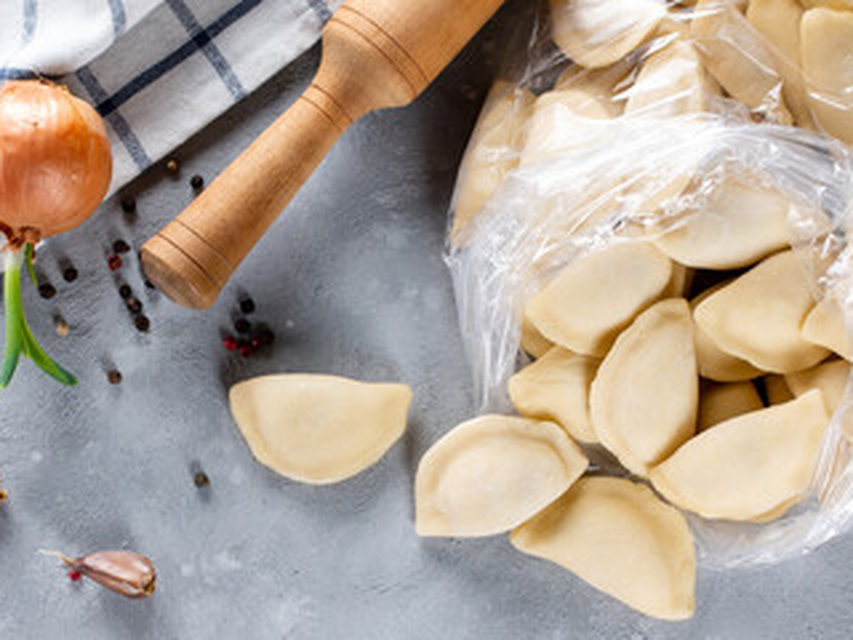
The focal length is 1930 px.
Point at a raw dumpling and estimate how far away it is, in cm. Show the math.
Position in the image: (619, 545)
Endpoints: (545, 510), (694, 582)
Apparent size = √((694 − 545)² + (582 − 510)²) = 165 px
Physical size ≈ 6.7 cm
Distance from the camera = focal length × physical size ÷ apparent size = 1930 × 6.7 ÷ 165 = 78.4 cm
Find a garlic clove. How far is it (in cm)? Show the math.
Position in the image: (118, 572)
Endpoints: (57, 556), (155, 582)
Apparent size = √((155 − 57)² + (582 − 556)²) = 101 px
Physical size ≈ 4.3 cm
Distance from the camera = focal length × physical size ÷ apparent size = 1930 × 4.3 ÷ 101 = 82.2 cm
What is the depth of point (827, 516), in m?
0.744
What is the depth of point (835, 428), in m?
0.735
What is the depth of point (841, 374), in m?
0.741
